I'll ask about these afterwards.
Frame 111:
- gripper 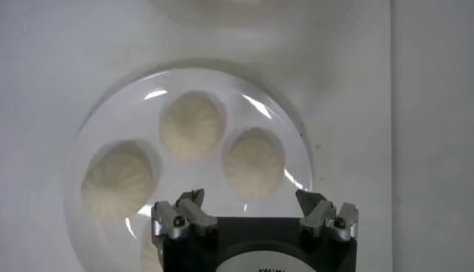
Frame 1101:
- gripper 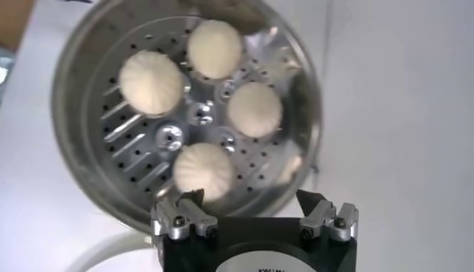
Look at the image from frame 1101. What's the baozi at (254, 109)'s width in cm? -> Around 7.1 centimetres.
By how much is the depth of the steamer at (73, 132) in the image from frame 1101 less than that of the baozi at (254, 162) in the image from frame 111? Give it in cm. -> 9.3 centimetres.
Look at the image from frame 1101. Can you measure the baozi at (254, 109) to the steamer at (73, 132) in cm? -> Around 20.6 centimetres.
